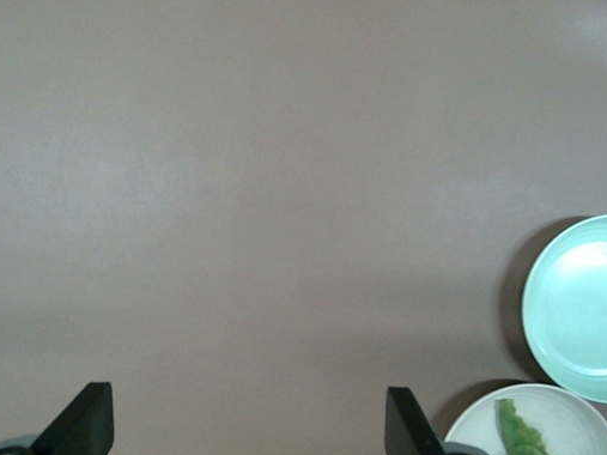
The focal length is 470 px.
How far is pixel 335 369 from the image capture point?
0.496 metres

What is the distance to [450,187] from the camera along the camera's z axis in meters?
0.508

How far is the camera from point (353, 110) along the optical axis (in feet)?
1.640

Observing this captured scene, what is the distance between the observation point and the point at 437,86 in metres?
0.507

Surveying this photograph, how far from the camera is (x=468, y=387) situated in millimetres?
508

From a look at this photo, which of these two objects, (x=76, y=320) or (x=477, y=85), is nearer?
(x=76, y=320)

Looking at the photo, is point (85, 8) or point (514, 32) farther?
point (514, 32)

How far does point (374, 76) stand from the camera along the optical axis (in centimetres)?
50.2

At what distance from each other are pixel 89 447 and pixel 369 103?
0.441 metres

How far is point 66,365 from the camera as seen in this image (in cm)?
47.3

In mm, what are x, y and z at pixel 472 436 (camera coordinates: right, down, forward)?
(181, 224, 501)

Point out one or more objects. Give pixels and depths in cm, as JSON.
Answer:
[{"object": "empty mint-green plate", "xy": [596, 307], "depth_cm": 51.3}, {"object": "lettuce", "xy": [522, 444], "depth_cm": 49.2}]

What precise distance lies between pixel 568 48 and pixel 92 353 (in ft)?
1.994

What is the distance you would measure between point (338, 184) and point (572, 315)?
0.290 m

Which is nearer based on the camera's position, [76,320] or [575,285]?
[76,320]

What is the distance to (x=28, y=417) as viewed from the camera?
46.9 cm

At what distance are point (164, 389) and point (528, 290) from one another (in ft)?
1.303

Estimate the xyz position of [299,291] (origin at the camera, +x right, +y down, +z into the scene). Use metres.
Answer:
(-0.004, 0.068, 0.494)
